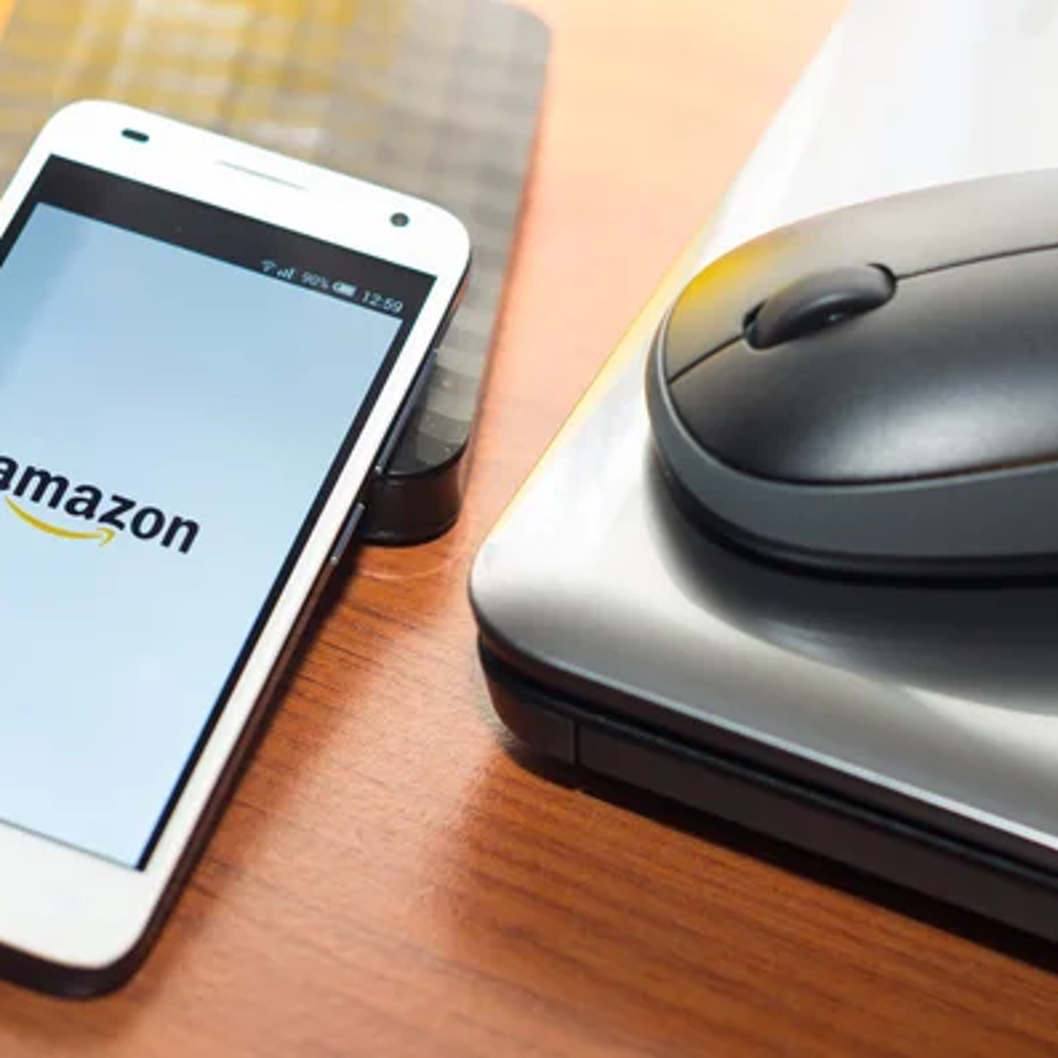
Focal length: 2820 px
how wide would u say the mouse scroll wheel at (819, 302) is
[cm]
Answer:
0.7 centimetres
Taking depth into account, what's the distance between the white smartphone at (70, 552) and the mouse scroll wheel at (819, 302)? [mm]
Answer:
113 millimetres
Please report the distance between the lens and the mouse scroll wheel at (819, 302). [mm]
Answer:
380 millimetres
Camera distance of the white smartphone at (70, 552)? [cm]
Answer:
41.0 centimetres
